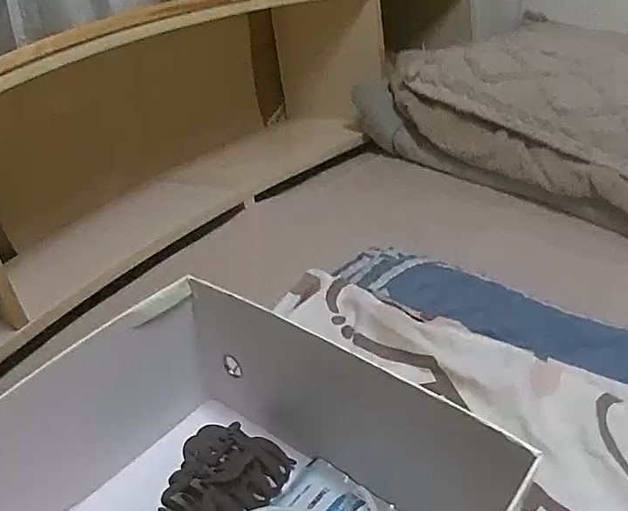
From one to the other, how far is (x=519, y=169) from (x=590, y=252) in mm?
153

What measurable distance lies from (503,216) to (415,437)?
0.48 m

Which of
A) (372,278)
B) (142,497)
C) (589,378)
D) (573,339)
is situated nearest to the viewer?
(142,497)

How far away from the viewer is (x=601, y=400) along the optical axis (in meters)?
0.35

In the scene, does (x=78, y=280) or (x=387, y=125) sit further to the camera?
(x=387, y=125)

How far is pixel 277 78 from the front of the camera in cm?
109.6

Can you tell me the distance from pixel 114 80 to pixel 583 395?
2.796ft

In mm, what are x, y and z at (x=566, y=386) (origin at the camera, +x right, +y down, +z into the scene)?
(192, 94, 372)

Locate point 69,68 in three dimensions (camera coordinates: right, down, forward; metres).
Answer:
(-0.397, -0.325, 0.792)

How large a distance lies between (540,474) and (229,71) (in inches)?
38.38

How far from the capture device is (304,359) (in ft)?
1.04

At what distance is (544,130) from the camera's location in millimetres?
669

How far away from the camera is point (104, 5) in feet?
2.78

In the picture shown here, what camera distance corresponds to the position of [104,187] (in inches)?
35.33

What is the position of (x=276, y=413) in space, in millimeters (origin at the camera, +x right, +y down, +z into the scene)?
(-26, 105, 353)

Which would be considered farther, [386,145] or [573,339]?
[386,145]

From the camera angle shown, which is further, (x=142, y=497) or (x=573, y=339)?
(x=573, y=339)

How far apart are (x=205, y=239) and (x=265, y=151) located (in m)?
0.27

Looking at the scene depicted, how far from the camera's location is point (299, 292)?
1.752 ft

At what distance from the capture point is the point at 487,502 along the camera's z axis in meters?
0.25

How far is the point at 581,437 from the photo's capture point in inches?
13.05

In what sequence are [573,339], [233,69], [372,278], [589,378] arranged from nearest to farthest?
[589,378], [573,339], [372,278], [233,69]

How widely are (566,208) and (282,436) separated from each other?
505 mm
